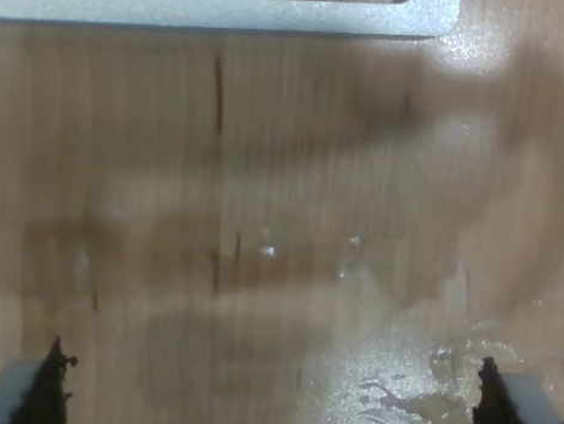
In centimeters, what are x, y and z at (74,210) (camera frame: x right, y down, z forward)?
(-4.5, 0.0, 16.0)

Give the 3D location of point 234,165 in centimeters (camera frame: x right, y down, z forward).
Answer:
(-1.0, -1.0, 16.0)

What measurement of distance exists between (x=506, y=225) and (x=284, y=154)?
5.2 centimetres

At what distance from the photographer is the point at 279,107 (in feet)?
0.517

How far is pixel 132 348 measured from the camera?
0.167 m

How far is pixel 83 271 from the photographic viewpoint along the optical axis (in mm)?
163

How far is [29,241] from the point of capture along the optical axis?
16.1cm

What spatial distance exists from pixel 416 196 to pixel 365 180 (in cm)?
1.2

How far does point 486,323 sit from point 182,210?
0.074 m

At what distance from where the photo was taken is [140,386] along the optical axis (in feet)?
0.556

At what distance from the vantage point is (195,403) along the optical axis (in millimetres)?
171

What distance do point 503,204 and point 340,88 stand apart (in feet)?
0.148

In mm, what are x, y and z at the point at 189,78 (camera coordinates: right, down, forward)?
(-19, -28, 155)

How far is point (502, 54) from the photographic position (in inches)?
6.23

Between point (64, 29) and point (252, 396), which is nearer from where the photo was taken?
point (64, 29)

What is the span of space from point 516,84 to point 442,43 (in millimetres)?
19

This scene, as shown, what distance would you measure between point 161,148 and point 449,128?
0.062 metres

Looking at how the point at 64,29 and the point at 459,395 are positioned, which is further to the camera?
the point at 459,395

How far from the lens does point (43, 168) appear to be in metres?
0.157

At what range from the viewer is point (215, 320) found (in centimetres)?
16.7
